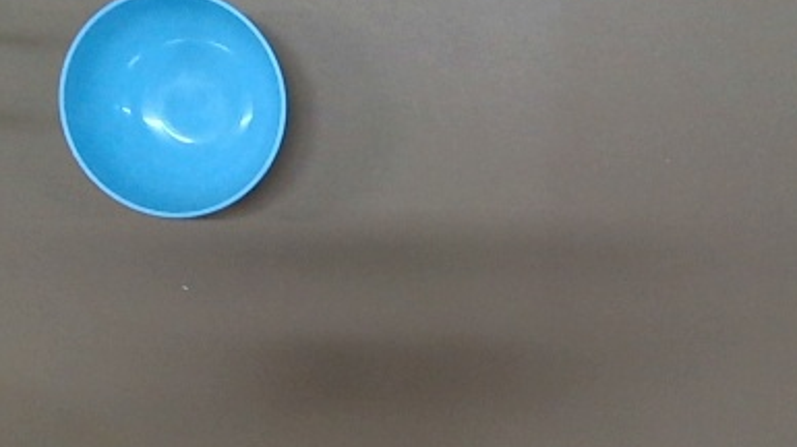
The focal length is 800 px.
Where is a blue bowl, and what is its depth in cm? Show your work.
Location: (172, 85)
Opposite edges: (61, 102), (284, 102)
Size in the image = 284 - 61 = 223 px
Real size: about 13.2 cm
Distance from the camera = focal length * real size / size in the image = 800 * 13.2 / 223 = 47.4 cm
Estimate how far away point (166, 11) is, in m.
0.479
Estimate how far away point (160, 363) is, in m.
0.547
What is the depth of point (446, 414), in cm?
54.9
